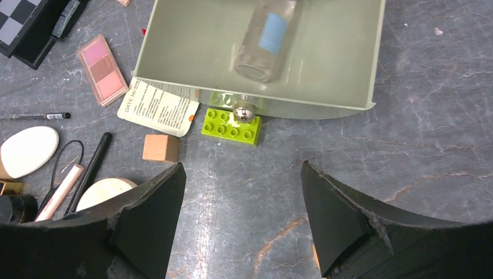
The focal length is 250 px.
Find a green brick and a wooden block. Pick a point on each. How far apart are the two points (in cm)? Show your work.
Green brick: pixel (221, 127), depth: about 28.5 cm
Wooden block: pixel (161, 145), depth: about 28.7 cm
Offset in the image plane: about 7.1 cm
Depth offset = 28.7 - 28.5 = 0.2 cm
Distance = sqrt(offset in the image plane^2 + depth offset^2) = sqrt(7.1^2 + 0.2^2) = 7.1 cm
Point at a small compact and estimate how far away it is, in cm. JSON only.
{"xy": [108, 84], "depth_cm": 34.3}
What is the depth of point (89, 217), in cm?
7.1
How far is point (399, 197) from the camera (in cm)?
25.2
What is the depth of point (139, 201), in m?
0.09
